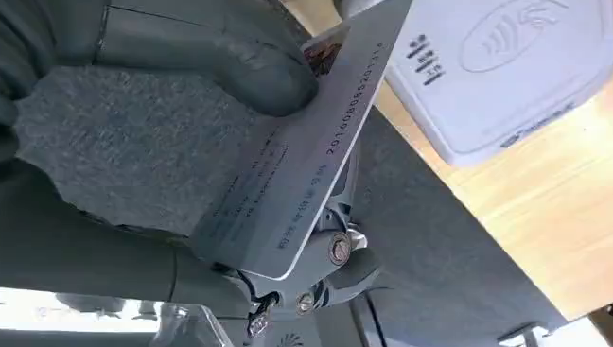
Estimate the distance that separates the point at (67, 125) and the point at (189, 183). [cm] Straight-line distance, the point at (67, 125) to the point at (189, 183): 37.2cm.
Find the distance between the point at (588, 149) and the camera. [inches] The camera sees the point at (588, 149) at a depth of 10.5in.
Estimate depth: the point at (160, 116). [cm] Along the camera's viewing axis, the point at (160, 116) is 103.0cm out.
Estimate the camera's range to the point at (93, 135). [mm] In camera coordinates, the point at (93, 135) has a depth of 1024mm.
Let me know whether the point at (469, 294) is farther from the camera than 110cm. Yes
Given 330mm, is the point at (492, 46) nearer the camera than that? Yes
